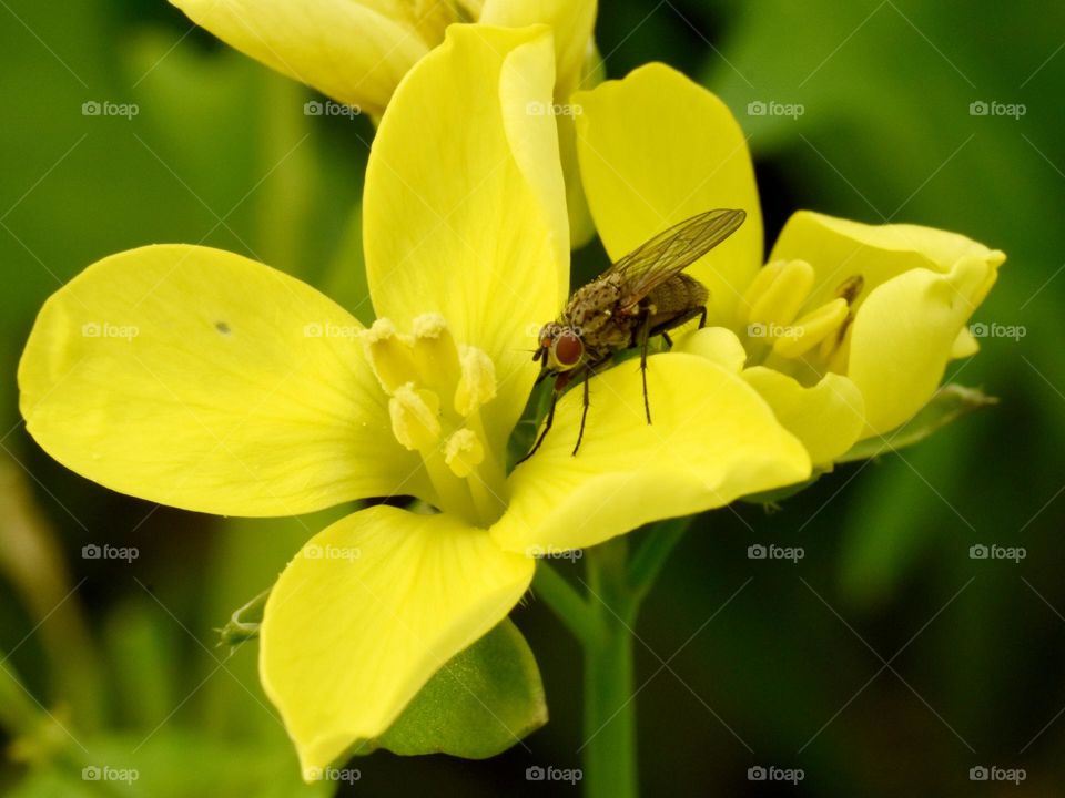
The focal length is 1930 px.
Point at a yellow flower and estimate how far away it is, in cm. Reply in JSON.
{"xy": [391, 402], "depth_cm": 5.1}
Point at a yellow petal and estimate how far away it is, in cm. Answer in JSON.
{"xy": [474, 202], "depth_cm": 5.3}
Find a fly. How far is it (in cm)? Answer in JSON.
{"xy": [629, 308], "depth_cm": 5.1}
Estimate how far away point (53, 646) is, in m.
0.068
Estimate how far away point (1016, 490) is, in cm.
6.6
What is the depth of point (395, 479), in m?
0.054
